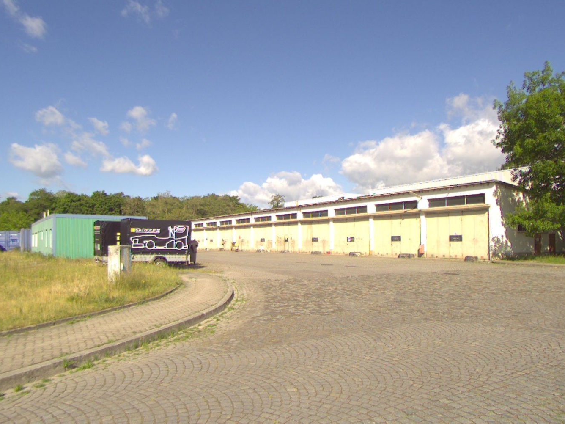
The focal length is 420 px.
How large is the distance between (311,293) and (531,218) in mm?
22475

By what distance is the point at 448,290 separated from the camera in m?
12.2

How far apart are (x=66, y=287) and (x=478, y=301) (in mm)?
9331

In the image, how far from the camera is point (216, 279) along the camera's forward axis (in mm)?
13638

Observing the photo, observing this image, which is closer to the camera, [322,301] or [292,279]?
[322,301]

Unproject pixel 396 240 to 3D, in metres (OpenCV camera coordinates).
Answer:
(10.42, 2.60, 39.15)

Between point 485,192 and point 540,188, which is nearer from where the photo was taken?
point 540,188

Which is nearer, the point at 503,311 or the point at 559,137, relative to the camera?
the point at 503,311

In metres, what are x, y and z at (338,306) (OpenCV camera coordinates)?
(1.25, 2.04, 9.42)

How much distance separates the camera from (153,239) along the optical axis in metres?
19.2

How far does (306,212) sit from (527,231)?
88.8 ft

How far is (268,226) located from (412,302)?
48.1m

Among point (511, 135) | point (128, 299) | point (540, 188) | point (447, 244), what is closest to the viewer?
point (128, 299)

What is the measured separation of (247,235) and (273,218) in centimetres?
834

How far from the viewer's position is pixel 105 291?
881cm

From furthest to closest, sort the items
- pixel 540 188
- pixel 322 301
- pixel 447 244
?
pixel 447 244 > pixel 540 188 > pixel 322 301

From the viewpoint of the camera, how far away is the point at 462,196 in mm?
33910

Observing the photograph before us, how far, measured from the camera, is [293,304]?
9.84 meters

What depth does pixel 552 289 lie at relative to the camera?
40.9ft

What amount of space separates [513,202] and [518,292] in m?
24.3

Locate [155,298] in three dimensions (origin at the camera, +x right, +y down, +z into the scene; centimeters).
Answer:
(-297, 193, 947)

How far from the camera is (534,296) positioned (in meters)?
11.0

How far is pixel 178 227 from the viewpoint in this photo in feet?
64.9
